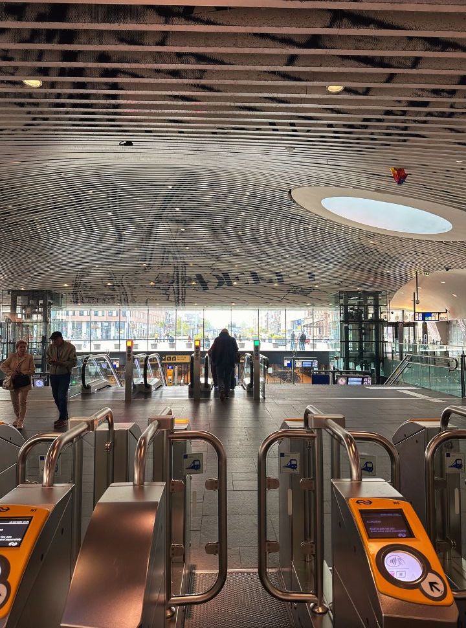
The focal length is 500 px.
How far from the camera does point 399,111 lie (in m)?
6.26

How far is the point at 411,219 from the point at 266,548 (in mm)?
14705

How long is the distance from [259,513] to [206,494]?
249 cm

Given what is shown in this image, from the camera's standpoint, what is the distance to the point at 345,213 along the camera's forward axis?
15.1 m

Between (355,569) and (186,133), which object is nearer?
(355,569)

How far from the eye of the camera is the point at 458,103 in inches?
238

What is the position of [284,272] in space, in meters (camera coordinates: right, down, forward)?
(2.25, -1.80, 21.83)

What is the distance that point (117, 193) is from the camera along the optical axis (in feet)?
37.6

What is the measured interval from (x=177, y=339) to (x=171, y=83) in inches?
1238

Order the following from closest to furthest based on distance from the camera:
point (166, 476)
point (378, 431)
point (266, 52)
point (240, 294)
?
point (166, 476)
point (266, 52)
point (378, 431)
point (240, 294)

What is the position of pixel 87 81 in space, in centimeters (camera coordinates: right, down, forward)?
(-165, -263, 563)

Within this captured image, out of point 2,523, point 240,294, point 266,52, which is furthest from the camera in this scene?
point 240,294

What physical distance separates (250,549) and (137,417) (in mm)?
5736

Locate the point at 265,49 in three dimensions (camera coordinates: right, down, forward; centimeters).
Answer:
(32, -261, 492)

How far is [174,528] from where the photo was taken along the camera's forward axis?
2.99m

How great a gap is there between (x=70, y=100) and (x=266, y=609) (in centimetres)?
560

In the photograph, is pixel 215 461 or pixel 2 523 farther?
pixel 215 461

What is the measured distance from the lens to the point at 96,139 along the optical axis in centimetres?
743

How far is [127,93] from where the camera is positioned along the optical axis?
228 inches

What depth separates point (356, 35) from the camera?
4852mm

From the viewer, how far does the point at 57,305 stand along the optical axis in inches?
1008

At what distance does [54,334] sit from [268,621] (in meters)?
6.06

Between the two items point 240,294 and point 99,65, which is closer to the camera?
point 99,65
